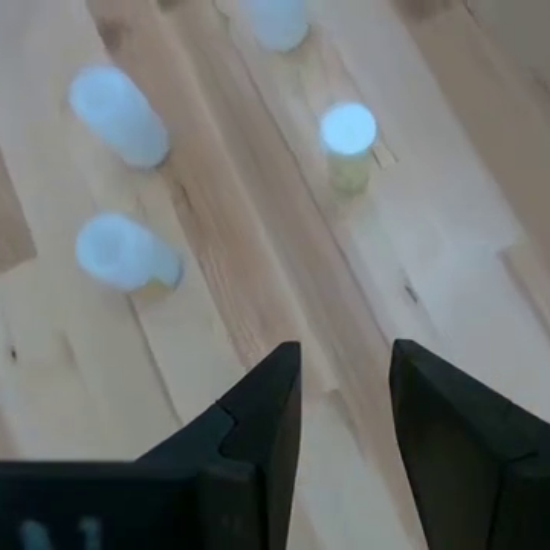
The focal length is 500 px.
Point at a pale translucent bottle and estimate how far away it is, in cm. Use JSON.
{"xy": [347, 129], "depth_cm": 23.1}
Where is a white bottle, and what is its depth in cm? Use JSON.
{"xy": [109, 104], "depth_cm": 24.6}
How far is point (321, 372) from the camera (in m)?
0.273
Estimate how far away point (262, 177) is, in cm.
29.6
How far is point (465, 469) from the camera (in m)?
0.068
